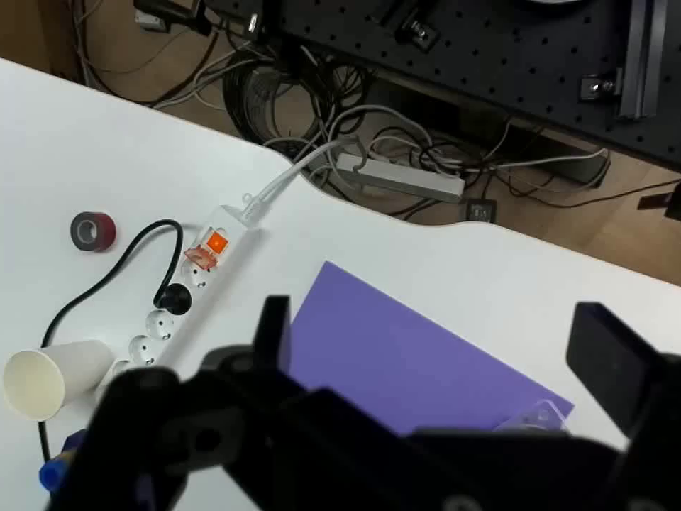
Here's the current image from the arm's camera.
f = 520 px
How much is the distance from point (596, 356) to point (25, 37) in centimetres?
Answer: Around 142.1 cm, point to point.
Say whether point (596, 356) is located less than 20 cm from the camera that shot this. Write 1 for yes and 0 for no.
Answer: 1
How far do you reckon point (329, 377) is from point (532, 92) in centimetres?
Answer: It comes to 40.4 cm.
Hey, which is nearer the camera, point (264, 292) or point (151, 66)?
Answer: Point (264, 292), by the look of it.
What's the distance to point (329, 377) from the camera position in centimetres?
Answer: It's 63.9 cm away.
What is the distance between the camera and point (532, 92) in centimetres?
Answer: Depth: 57.8 cm.
Tell me how far into the scene point (164, 296) sits, measured from the camera. [centimetres]
Answer: Maybe 59.8 cm.
